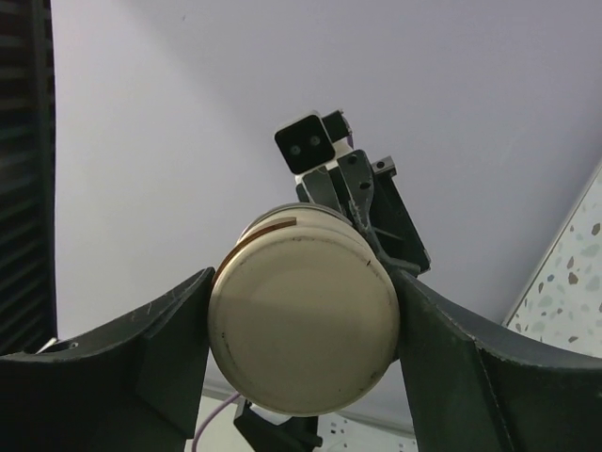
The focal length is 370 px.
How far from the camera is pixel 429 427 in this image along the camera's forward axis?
0.10 metres

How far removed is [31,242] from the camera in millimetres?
2223

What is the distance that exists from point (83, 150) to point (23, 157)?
6.003 feet

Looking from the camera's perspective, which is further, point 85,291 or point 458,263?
point 85,291

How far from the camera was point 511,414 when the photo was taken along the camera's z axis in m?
0.06

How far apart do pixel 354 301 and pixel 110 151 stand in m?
0.69

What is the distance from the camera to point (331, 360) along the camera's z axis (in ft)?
0.39

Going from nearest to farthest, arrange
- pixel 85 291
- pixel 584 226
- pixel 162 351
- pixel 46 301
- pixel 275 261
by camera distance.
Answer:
pixel 162 351, pixel 275 261, pixel 584 226, pixel 85 291, pixel 46 301

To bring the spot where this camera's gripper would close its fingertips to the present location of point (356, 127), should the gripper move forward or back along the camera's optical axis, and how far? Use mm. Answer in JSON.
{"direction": "forward", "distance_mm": 473}

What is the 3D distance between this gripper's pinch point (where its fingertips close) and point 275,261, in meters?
0.04

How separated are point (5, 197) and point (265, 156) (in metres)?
2.07

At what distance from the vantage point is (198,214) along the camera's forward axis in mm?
709

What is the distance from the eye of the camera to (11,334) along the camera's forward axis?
89.14 inches

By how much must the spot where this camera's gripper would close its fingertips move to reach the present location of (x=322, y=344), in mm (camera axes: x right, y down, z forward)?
(6, 18, -30)

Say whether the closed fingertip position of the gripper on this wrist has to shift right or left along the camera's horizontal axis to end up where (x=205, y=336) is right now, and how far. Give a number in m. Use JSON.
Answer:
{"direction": "left", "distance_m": 0.034}

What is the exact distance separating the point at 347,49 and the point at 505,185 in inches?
14.04

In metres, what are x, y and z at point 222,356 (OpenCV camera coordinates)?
(-0.028, 0.040, 0.120)

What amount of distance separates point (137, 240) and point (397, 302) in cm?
72.5

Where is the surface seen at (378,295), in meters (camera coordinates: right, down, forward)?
(0.022, 0.020, 0.117)

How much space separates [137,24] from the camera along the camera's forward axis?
0.58m

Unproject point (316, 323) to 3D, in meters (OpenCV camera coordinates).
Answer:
(0.003, 0.029, 0.118)

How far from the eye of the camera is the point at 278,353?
120 mm

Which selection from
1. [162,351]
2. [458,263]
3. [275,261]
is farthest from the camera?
[458,263]

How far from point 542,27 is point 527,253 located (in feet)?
1.25

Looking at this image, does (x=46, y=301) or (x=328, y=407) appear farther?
(x=46, y=301)

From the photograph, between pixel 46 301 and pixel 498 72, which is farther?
pixel 46 301

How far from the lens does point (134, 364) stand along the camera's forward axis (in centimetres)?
8.0
